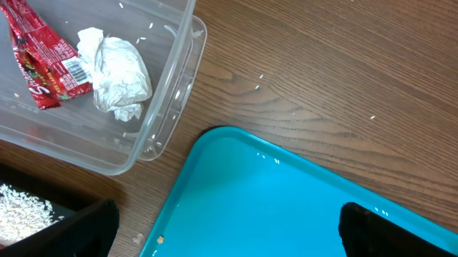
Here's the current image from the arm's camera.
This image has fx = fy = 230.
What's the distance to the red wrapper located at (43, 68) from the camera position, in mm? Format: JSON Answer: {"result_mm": 231}
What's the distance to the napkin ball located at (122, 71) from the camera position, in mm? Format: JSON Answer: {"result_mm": 254}
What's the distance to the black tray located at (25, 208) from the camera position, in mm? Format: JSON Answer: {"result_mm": 290}
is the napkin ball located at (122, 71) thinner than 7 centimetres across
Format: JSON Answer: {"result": true}
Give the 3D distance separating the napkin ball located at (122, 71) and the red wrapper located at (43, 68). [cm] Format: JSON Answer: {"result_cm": 7.4}
